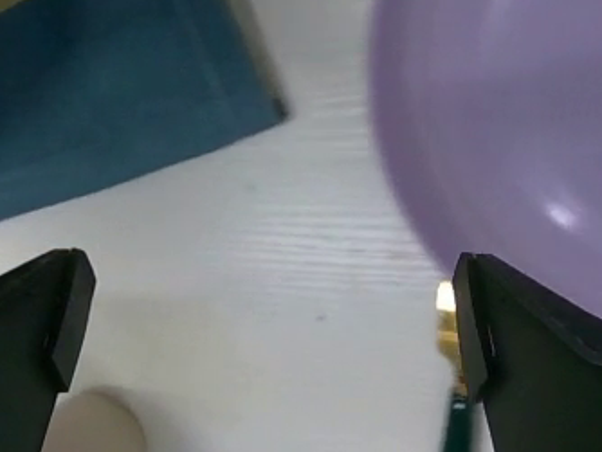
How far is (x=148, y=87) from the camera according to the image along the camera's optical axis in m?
0.281

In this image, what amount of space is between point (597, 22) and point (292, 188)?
0.410ft

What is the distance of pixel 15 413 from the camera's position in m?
0.120

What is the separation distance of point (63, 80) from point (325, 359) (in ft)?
0.534

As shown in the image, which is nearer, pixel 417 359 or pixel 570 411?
pixel 570 411

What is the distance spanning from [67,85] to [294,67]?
10.4cm

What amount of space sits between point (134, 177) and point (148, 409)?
0.427ft

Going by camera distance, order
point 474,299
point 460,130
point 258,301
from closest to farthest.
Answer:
point 474,299
point 460,130
point 258,301

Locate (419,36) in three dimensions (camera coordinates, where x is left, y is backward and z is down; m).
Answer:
(-0.038, -0.225, -0.061)

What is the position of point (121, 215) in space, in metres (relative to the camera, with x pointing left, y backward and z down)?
(0.081, -0.320, -0.005)

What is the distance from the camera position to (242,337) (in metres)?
0.321

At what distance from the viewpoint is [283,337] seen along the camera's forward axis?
12.27 inches

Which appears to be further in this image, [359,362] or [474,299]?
[359,362]

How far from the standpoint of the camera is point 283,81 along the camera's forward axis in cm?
26.1

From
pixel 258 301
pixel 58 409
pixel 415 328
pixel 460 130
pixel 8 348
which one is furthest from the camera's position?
pixel 58 409

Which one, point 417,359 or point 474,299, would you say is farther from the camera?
point 417,359

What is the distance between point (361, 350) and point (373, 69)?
0.415ft

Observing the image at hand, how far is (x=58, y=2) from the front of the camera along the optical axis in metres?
0.281

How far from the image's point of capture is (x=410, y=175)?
0.776ft

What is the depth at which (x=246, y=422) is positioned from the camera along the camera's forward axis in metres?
0.342

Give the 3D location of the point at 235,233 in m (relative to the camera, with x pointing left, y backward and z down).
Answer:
(0.028, -0.299, 0.003)

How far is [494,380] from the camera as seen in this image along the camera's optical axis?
0.130m
